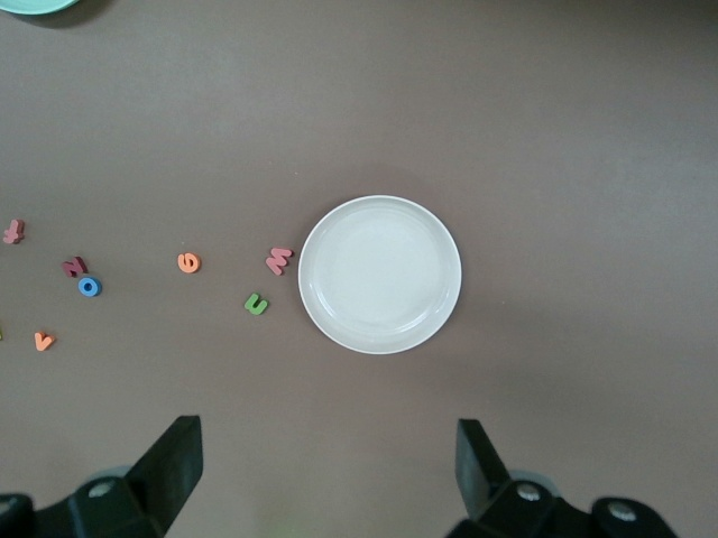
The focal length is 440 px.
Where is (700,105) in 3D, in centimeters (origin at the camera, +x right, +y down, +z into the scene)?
(39.2, -19.1, 49.8)

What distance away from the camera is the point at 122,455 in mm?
621

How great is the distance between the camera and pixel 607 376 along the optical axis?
571 mm

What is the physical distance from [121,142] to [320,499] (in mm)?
550

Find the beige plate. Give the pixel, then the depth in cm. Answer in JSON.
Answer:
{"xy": [379, 275], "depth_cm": 54.8}

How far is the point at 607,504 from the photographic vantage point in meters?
0.10

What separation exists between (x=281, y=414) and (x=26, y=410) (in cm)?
36.4

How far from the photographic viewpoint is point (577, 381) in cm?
57.4

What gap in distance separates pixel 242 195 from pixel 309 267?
0.396 feet

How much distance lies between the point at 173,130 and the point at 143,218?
0.12 m

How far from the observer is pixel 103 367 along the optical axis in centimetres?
59.2

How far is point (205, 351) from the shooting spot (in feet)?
1.91

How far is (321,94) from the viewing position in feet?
1.67

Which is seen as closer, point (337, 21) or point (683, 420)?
point (337, 21)

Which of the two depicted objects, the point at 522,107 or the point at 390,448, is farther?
the point at 390,448

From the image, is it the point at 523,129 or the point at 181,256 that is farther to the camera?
the point at 181,256

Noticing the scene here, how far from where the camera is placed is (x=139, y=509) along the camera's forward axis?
10.6 cm

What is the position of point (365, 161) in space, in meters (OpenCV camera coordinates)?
(0.004, -0.131, 0.523)
